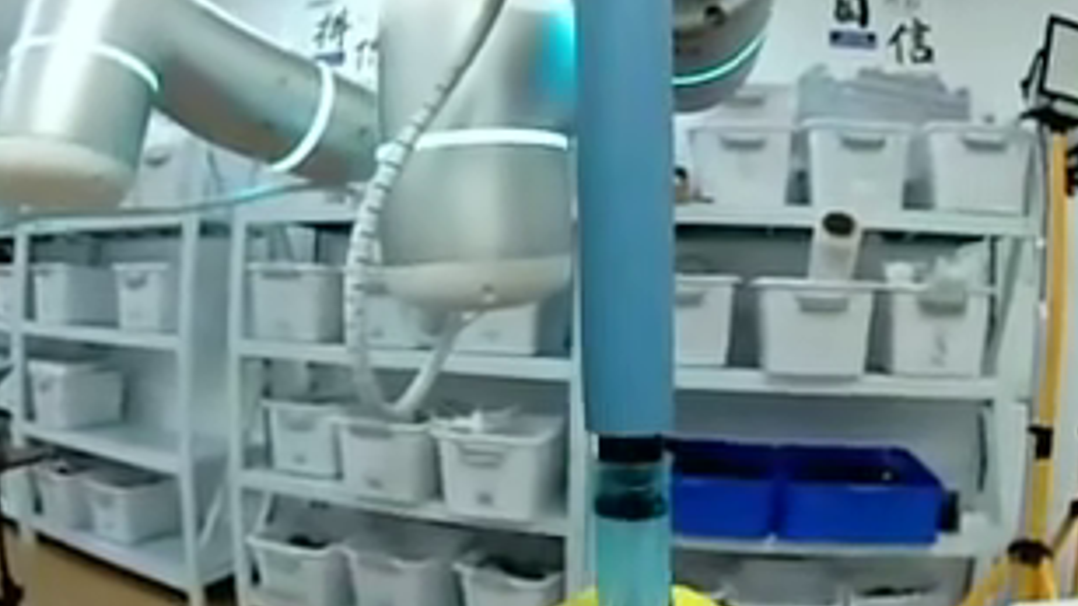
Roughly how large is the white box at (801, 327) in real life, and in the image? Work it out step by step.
Physical size ≈ 26.6 cm
Endpoints: (762, 326), (870, 331)
Size in pixels = sqrt((870 - 762)^2 + (331 - 326)^2) = 108 px
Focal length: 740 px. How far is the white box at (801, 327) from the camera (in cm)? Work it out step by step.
Depth = focal length * physical size / size in pixels = 740 * 26.6 / 108 = 182.3 cm
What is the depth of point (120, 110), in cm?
37.9
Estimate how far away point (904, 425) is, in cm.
229.3
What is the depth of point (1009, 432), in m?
2.13
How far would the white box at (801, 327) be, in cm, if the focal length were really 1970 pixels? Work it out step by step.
Depth = focal length * physical size / size in pixels = 1970 * 26.6 / 108 = 485.2 cm
